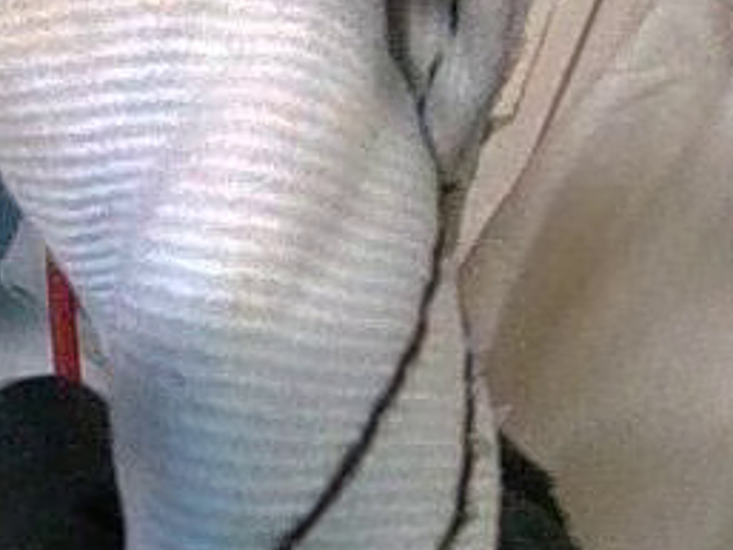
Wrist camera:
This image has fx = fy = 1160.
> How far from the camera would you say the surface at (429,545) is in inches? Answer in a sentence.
The surface at (429,545) sits 2.2 inches from the camera.
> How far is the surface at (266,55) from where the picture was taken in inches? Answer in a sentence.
Along the camera's viewing axis, the surface at (266,55) is 2.2 inches out.
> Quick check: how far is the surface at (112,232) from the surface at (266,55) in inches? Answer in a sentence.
A straight line from the surface at (112,232) to the surface at (266,55) would be 0.5 inches long.
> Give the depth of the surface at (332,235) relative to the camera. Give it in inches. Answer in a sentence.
The distance from the camera to the surface at (332,235) is 2.2 inches.
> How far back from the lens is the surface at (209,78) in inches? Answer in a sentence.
The depth of the surface at (209,78) is 2.2 inches.
